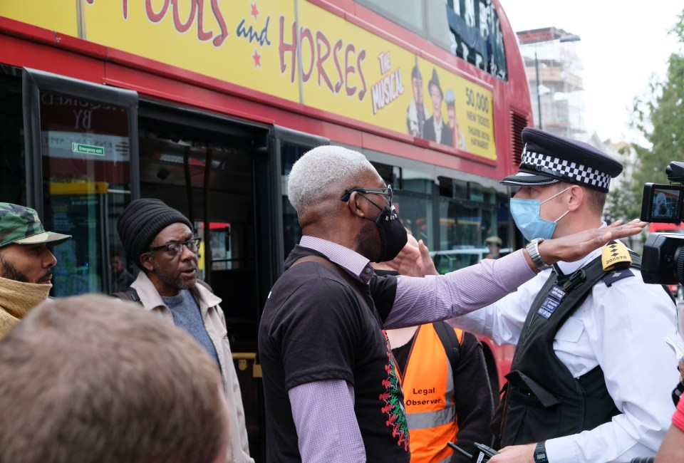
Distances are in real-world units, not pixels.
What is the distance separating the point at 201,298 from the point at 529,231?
5.39 feet

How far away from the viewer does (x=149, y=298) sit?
321 centimetres

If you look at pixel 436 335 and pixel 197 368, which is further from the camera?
pixel 436 335

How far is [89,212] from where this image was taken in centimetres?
322

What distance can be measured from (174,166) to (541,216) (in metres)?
4.00

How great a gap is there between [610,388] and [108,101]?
2419 mm

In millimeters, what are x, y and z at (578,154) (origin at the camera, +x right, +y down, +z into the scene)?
(833, -273, 2512)

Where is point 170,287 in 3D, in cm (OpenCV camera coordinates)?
(-81, 26, 336)

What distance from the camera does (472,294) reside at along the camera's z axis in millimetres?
2393

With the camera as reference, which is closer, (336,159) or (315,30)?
(336,159)

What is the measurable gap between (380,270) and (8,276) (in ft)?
4.83

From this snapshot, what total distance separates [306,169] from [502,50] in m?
6.81

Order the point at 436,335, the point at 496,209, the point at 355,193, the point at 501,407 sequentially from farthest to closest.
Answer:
the point at 496,209 > the point at 436,335 > the point at 501,407 > the point at 355,193

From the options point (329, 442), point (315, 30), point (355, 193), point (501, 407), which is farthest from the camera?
point (315, 30)

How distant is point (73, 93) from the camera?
3.04 metres

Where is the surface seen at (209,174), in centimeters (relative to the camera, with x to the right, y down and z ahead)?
(-111, -47, 596)

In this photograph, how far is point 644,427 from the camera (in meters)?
1.97

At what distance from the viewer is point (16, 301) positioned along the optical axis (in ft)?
8.05

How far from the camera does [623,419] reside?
2033 millimetres

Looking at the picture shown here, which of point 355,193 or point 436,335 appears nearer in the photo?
point 355,193

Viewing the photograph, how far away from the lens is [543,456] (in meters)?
2.09

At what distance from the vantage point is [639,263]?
7.36 ft

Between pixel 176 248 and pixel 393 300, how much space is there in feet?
4.63
